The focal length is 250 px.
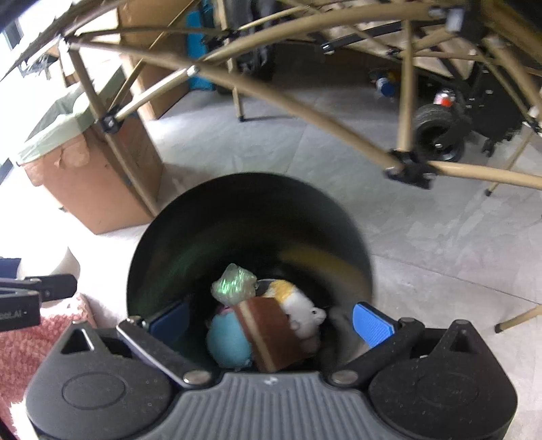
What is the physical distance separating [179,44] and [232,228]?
83.5 centimetres

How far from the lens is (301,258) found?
362 mm

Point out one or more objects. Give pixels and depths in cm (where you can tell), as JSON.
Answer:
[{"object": "crumpled shiny wrapper", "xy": [233, 283], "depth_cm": 35.2}, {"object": "black wheeled cart", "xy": [439, 131], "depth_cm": 53.7}, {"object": "pink rug", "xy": [27, 342]}, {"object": "brown block", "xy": [271, 332], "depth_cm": 30.7}, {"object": "light blue plush", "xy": [228, 342], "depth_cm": 32.5}, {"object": "bin", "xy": [250, 220], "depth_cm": 31.0}]

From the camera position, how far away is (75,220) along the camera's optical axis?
1.973ft

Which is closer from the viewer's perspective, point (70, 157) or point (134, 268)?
point (134, 268)

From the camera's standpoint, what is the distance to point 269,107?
769 millimetres

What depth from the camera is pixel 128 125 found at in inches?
17.64

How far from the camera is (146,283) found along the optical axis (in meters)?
0.23

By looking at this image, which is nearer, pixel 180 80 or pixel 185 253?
pixel 180 80

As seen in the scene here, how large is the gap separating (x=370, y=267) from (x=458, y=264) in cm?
45.4

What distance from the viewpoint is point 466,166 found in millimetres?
176

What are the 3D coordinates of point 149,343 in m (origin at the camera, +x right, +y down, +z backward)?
(-0.040, 0.032, -0.069)

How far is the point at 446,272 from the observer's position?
1.545 feet

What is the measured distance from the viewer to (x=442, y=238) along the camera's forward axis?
511 millimetres

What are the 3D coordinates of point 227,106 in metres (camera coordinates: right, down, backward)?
(-0.164, -0.493, -0.792)

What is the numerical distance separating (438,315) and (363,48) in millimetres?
675

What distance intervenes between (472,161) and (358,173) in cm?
49.0
